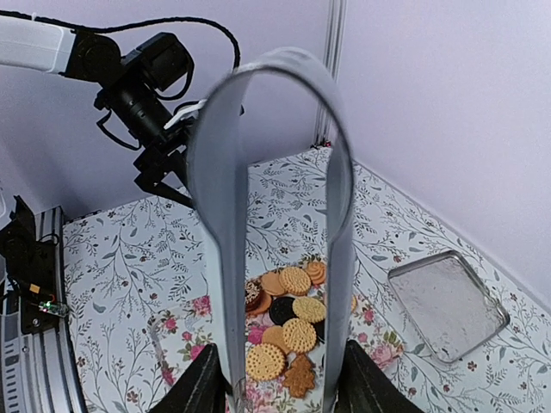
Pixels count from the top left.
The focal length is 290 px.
Please tell me the depth of the spot at pixel (71, 259) as seen from the camera. Report lengths in centimeters.
=> 43.1 centimetres.
Is it the case that the spot at pixel (215, 63) lies farther from the camera than the spot at pixel (256, 388)? Write 1 for yes and 0 for no.
=> 1
how far away is the spot at pixel (45, 331) from the camera in this shot
Report lengths in centimeters.
=> 31.5 centimetres.
What depth would a depth sensor at the camera report for the spot at pixel (23, 182) (centimeters)?
=> 46.5 centimetres.
Check if the spot at pixel (209, 354) is closer to camera than the spot at pixel (261, 221). Write 1 for yes and 0 for no.
=> 1
In the actual world, the spot at pixel (256, 388) is how far from the spot at pixel (71, 259) (centimeters)?
=> 38.5 centimetres.
How far does the spot at pixel (45, 331) sit from the spot at pixel (215, 63) (centimeters)?
=> 60.0 centimetres.
